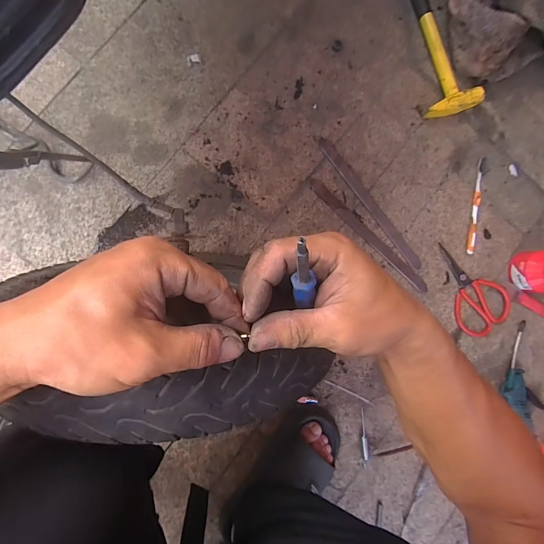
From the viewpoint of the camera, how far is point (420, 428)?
0.873 feet

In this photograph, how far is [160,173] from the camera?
1.810 feet

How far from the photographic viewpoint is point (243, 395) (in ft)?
0.739

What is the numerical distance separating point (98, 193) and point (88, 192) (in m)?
0.014

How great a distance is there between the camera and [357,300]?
193 mm

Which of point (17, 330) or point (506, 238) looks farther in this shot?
point (506, 238)

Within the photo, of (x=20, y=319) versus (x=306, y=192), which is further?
(x=306, y=192)

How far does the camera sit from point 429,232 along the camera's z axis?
1.982ft

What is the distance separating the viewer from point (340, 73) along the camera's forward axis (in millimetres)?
586

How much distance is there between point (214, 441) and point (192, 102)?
0.578m

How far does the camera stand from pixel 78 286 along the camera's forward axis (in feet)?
0.482

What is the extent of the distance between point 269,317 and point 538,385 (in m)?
0.695

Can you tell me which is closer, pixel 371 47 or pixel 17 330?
pixel 17 330

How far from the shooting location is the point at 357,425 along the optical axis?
58.8 cm

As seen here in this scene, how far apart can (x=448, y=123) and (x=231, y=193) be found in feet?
1.364

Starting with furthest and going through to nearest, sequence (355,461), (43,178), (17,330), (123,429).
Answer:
(355,461)
(43,178)
(123,429)
(17,330)

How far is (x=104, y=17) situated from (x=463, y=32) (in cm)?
59.9

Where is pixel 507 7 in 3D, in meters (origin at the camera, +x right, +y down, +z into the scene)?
(0.383, -0.430, 0.535)

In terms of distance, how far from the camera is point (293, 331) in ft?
0.622

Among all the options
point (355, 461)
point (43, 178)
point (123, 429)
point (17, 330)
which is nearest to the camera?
point (17, 330)

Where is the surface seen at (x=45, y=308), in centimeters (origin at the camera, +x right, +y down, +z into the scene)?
(-9.7, 1.6, 14.2)

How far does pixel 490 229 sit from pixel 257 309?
0.602 metres

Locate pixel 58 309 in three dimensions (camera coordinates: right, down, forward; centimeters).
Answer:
(-9.2, 1.6, 14.2)
